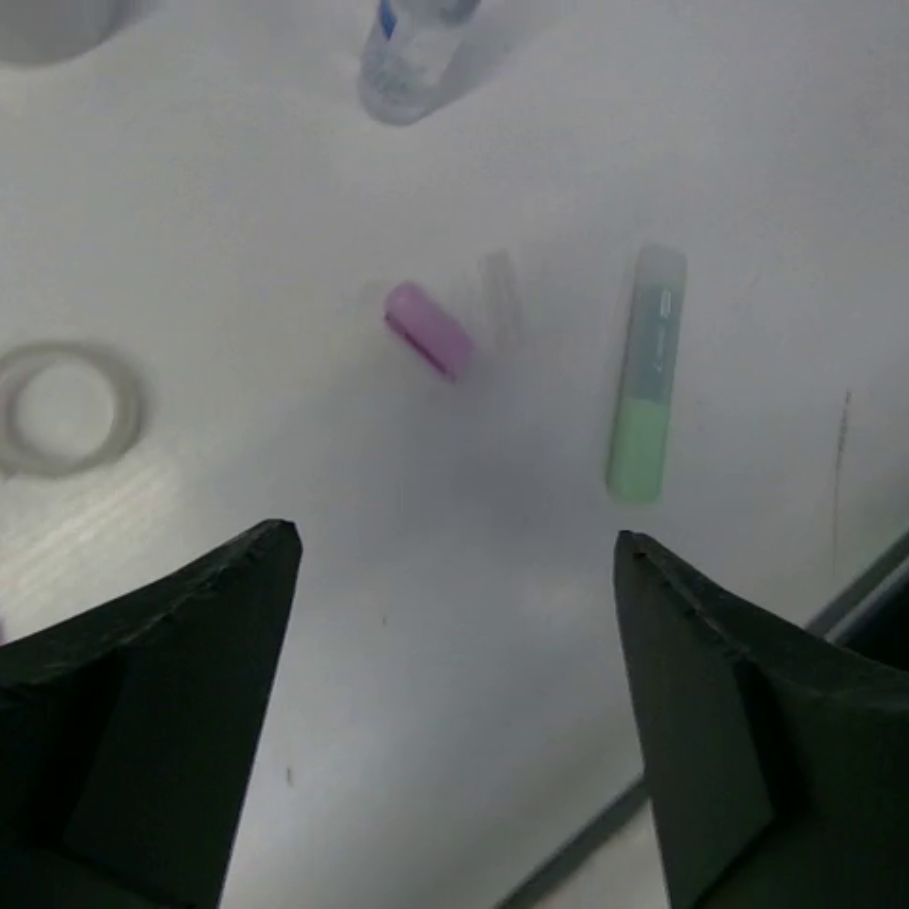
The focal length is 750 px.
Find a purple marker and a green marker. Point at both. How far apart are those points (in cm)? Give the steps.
Purple marker: at (415, 317), depth ≈ 30.2 cm
Green marker: at (642, 411), depth ≈ 33.8 cm
Difference across the image ≈ 10.6 cm
Depth difference = 33.8 − 30.2 = 3.6 cm
Total distance = √(difference across the image² + depth difference²) = √(10.6² + 3.6²) = 11.2 cm
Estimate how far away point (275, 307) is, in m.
0.30
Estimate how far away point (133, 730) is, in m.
0.08
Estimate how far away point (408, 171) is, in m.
0.32
